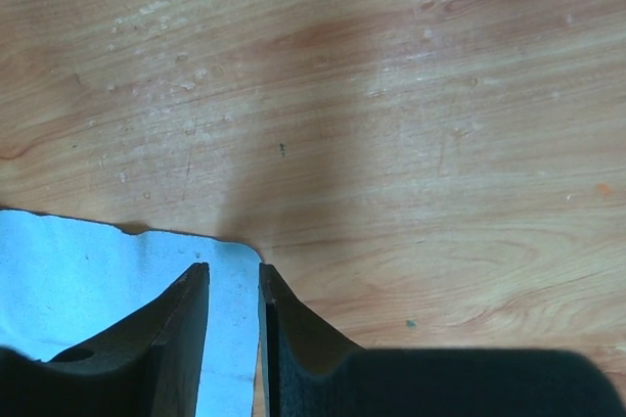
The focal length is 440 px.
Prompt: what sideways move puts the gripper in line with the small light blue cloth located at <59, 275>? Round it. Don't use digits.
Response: Seven centimetres to the left

